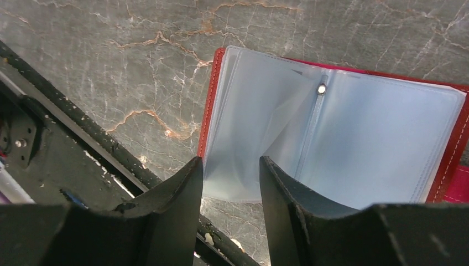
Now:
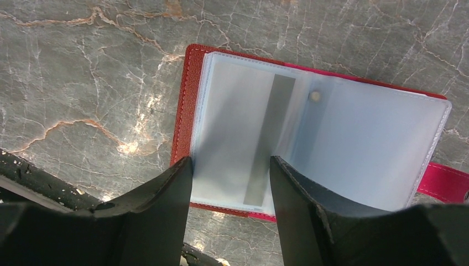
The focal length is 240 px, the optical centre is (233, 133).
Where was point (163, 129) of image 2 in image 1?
[195, 119]
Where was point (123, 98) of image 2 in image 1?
[170, 95]
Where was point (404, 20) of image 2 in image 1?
[417, 13]
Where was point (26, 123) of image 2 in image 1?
[116, 112]
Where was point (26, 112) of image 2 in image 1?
[117, 104]
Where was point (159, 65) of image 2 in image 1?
[195, 69]
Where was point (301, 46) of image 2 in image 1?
[307, 48]
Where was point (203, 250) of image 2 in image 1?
[221, 228]
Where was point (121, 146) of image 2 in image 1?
[167, 131]
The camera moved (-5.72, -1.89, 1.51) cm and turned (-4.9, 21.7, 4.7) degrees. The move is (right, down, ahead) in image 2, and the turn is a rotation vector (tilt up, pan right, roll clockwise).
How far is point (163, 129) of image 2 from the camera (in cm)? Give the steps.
Same point in image 1: (195, 119)
Lens distortion: small
Corrected for the turn = (195, 119) rotated by (4.9, -21.7, -4.7) degrees = (87, 102)
Parallax in x = 87 − 163 = -76 px
Pixels from centre = 87 − 233 = -146 px
Depth = (focal length × move right − pixels from centre × move ahead) ÷ parallax = (240 × (-5.72) − (-146) × 1.51) ÷ (-76) = (-1372.8 − (-220.46)) ÷ (-76) = -1152.34 ÷ (-76) = 15.2 cm
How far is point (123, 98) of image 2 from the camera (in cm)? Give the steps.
Same point in image 1: (170, 95)
Lens distortion: small
Corrected for the turn = (170, 95) rotated by (4.9, -21.7, -4.7) degrees = (49, 74)
Parallax in x = 49 − 123 = -74 px
Pixels from centre = 49 − 233 = -184 px
Depth = (focal length × move right − pixels from centre × move ahead) ÷ parallax = (240 × (-5.72) − (-184) × 1.51) ÷ (-74) = (-1372.8 − (-277.84)) ÷ (-74) = -1094.96 ÷ (-74) = 14.8 cm
